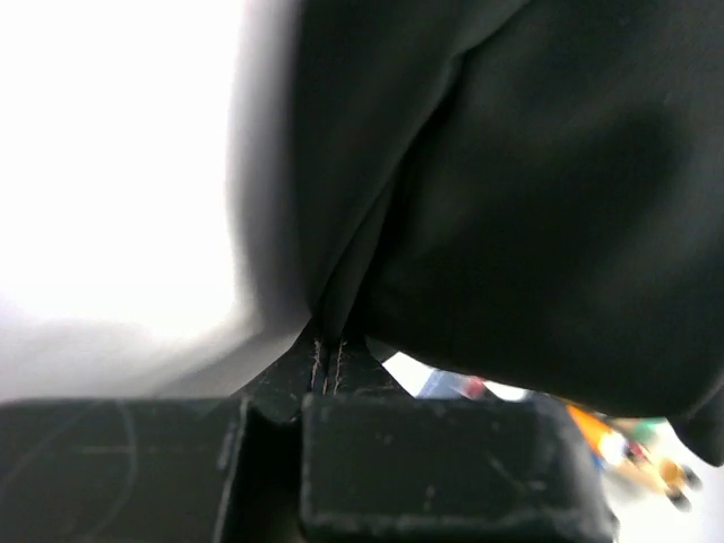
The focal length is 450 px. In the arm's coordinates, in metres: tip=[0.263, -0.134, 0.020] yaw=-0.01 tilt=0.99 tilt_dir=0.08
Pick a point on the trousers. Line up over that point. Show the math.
Trousers: at (509, 204)
Going straight down, the gripper lands at: (337, 325)
Offset right in the picture ≈ 0.033 m
Offset up in the picture ≈ 0.045 m
Picture right, in the arm's axes = (cos(yaw), sin(yaw)) = (cos(-0.01), sin(-0.01)) = (1.000, -0.010)
Picture up, in the arm's axes = (-sin(yaw), cos(yaw)) = (0.010, 1.000)
Move = offset right * picture right + offset up * picture up = 0.033 * (1.000, -0.010) + 0.045 * (0.010, 1.000) = (0.033, 0.045) m
Target = tip + move = (0.263, -0.134) + (0.033, 0.045) = (0.296, -0.089) m
Distance to move = sqrt(0.033^2 + 0.045^2) = 0.056 m
Lined up to begin with (within 0.02 m)? 0.056 >= 0.02, so no
